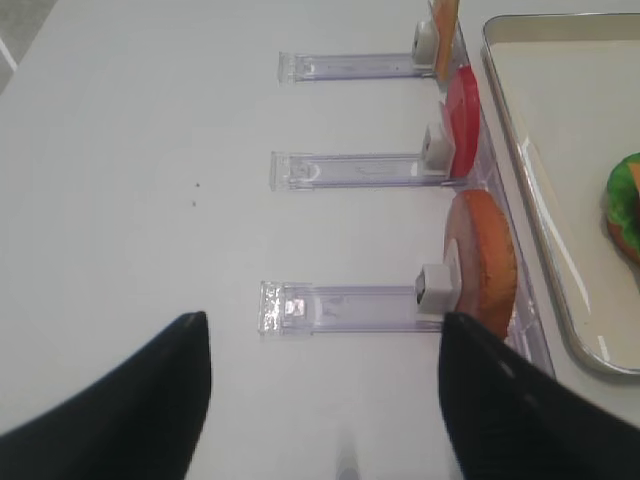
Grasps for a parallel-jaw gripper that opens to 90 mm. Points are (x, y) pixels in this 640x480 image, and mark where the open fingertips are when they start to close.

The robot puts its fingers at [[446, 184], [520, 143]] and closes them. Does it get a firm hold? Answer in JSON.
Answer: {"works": false, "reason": "slips"}

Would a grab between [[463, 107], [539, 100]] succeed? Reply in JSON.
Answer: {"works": false, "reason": "finger_hits_object"}

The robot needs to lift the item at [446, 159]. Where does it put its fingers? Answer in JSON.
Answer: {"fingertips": [[438, 120], [485, 125]]}

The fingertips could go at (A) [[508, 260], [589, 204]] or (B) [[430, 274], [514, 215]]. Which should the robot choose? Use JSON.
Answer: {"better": "B", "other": "finger_hits_object"}

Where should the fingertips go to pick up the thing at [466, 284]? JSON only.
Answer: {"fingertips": [[432, 256], [525, 255]]}

